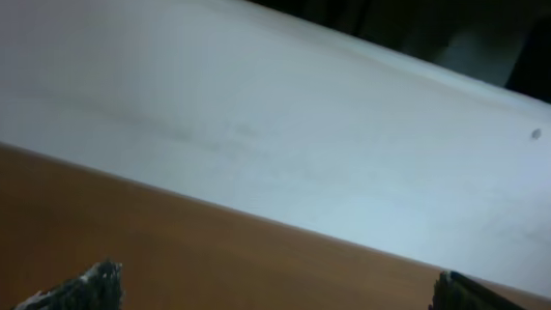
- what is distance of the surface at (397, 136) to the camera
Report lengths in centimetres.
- 63.6 cm
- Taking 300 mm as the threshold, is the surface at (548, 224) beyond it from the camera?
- yes
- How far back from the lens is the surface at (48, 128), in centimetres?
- 65.9 cm
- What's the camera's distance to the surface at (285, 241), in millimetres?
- 645 mm
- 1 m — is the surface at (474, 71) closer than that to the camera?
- yes
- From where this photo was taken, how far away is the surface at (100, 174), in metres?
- 0.671 m
